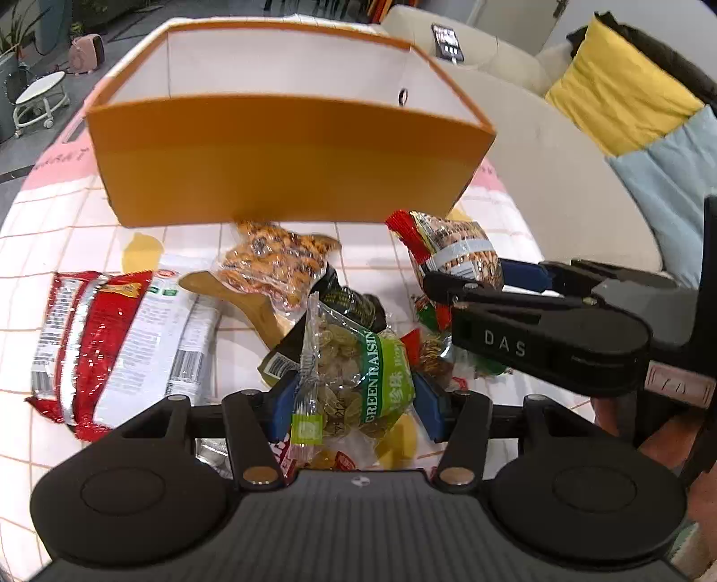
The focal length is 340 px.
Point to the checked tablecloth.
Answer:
(58, 215)

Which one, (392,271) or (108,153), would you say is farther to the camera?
(392,271)

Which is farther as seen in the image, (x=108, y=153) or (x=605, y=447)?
(x=108, y=153)

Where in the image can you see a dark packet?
(354, 300)

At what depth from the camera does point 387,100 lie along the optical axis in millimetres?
380

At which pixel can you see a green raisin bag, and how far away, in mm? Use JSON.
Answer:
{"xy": [354, 381], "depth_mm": 132}

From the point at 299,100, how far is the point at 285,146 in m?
0.036

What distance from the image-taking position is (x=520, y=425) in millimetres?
90

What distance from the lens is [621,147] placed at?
63.1cm

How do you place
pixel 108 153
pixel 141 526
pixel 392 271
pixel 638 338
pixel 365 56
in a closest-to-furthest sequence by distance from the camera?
1. pixel 141 526
2. pixel 638 338
3. pixel 108 153
4. pixel 392 271
5. pixel 365 56

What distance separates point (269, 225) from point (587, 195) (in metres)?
0.552

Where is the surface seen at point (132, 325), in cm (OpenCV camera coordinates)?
(-13.9, 1.6, 16.9)

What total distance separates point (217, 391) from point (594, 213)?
1.964 ft

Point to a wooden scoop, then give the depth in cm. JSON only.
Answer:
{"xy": [238, 296], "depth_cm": 19.7}

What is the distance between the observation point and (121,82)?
0.156 meters

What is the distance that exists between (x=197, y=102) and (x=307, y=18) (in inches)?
32.94

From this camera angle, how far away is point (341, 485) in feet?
0.190

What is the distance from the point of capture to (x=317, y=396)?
12.9 cm

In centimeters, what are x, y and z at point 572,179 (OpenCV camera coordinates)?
(38.4, -21.8, 49.4)

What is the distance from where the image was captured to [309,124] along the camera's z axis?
188mm

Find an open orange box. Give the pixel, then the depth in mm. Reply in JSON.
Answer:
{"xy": [287, 166], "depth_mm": 215}

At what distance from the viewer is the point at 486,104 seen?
566mm
